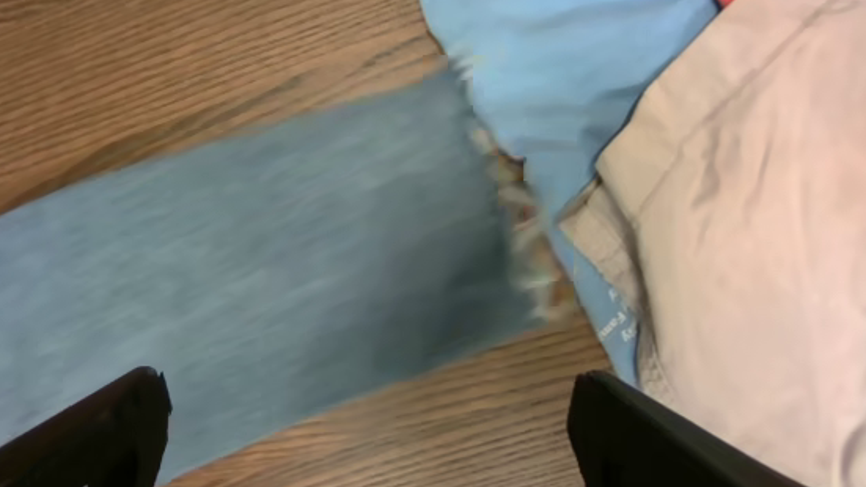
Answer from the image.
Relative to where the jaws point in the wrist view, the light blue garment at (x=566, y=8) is 6 centimetres up.
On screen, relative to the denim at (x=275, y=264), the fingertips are lower.
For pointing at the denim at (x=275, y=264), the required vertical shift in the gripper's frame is down.
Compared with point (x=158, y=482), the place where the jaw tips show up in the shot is higher.
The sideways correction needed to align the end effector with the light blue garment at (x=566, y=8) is 9 centimetres right.
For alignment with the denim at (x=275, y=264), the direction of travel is left.
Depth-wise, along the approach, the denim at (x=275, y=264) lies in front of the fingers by 16 centimetres.
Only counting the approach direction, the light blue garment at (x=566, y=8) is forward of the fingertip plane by 18 centimetres.
